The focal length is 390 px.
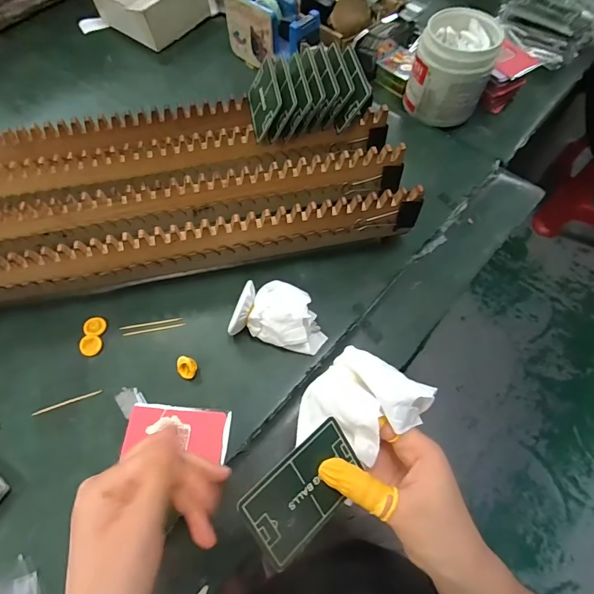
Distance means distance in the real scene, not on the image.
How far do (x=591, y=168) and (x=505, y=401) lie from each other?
2.298 feet

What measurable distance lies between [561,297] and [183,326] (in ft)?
4.009

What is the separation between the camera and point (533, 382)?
43.62 inches

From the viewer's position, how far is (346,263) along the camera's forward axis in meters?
0.419

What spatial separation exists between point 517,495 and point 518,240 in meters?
0.708

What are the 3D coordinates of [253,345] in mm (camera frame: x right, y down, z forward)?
(-42, 47, 379)

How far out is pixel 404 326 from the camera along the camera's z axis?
40.0 centimetres

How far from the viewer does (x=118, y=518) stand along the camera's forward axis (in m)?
0.213

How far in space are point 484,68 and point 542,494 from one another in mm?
1007

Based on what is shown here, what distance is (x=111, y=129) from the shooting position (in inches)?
16.71

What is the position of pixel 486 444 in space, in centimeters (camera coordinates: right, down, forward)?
(49.7, 38.8, 104.5)

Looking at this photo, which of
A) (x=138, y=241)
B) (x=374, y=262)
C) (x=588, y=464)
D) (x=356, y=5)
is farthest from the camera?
(x=588, y=464)

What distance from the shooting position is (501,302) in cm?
119.2

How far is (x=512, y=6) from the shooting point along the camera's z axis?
58.9 centimetres

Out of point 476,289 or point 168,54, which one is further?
point 476,289

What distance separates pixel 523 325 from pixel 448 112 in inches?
34.63

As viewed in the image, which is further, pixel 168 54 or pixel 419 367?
pixel 419 367

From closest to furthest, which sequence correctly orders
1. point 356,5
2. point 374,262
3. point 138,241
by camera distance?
point 138,241 < point 374,262 < point 356,5

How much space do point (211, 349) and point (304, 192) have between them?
18.5cm

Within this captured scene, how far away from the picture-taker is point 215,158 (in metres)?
0.414

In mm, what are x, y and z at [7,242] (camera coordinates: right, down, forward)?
(-290, -55, 392)

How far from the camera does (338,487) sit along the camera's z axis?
0.252m

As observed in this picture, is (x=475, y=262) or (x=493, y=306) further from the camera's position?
(x=493, y=306)
